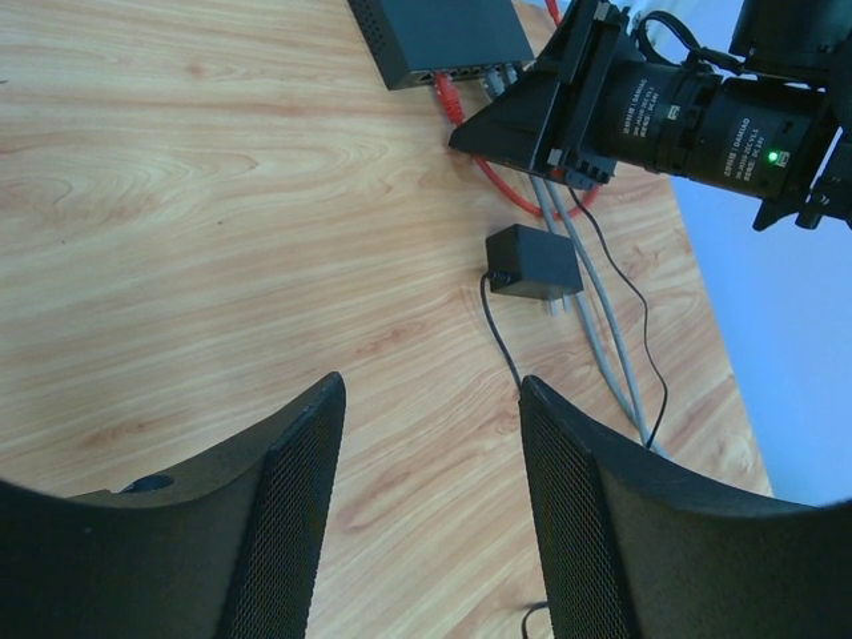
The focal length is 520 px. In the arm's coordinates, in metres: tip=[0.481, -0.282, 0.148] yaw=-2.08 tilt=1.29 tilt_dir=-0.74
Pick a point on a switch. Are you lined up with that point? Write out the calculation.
Switch: pixel (439, 33)
Going straight down, the gripper lands at: (258, 440)
Gap right in the image ≈ 0.078 m
Gap up in the image ≈ 0.282 m
Image right, in the arm's axes = (cos(yaw), sin(yaw)) = (cos(-2.08), sin(-2.08)) = (-0.487, -0.873)
Image up, in the arm's axes = (-sin(yaw), cos(yaw)) = (0.873, -0.487)
Move = gap right · image right + gap up · image up = 0.078 · (-0.487, -0.873) + 0.282 · (0.873, -0.487) = (0.208, -0.205) m
New position = tip + move = (0.481, -0.282) + (0.208, -0.205) = (0.689, -0.487) m
Distance to move = √(0.208² + (-0.205)²) = 0.292 m
Lined up (within 0.02 m)? 0.292 ≥ 0.02, so no
